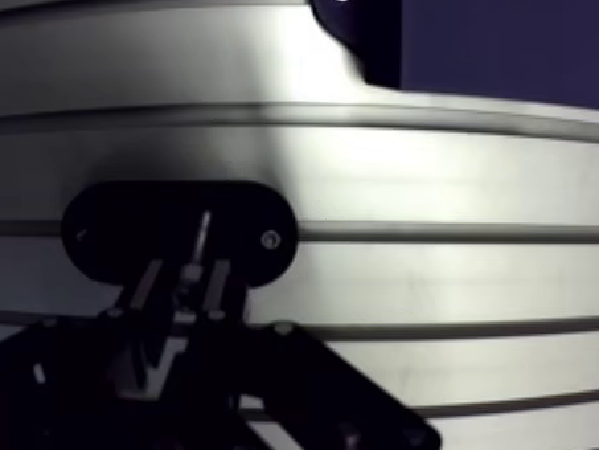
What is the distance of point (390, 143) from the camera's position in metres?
0.208

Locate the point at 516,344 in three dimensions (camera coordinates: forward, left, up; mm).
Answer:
(238, -112, -61)

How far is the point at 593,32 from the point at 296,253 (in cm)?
14.2

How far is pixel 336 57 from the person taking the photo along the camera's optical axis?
19.7cm

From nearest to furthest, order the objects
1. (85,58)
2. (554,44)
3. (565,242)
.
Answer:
(554,44), (85,58), (565,242)

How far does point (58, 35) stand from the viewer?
0.624 ft

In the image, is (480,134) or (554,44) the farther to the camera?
(480,134)

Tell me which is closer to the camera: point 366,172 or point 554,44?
point 554,44

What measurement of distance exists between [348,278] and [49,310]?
0.484 ft

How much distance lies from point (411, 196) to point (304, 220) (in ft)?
0.155

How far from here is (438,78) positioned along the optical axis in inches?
5.20

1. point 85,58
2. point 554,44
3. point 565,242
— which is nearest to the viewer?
point 554,44

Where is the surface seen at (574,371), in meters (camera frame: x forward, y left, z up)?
(0.244, -0.154, -0.081)

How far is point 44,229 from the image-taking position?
0.220 metres

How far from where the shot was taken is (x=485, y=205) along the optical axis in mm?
216

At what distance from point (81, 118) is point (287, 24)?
9.8 centimetres

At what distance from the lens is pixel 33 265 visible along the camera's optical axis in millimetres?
222

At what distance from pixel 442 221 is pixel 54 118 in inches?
7.05

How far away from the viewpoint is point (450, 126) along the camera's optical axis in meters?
0.209

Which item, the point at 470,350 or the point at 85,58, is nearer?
the point at 85,58

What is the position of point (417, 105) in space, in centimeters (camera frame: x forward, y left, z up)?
(20.5, -5.0, 5.0)

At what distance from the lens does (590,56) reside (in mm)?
129

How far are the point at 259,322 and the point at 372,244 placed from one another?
0.206 feet
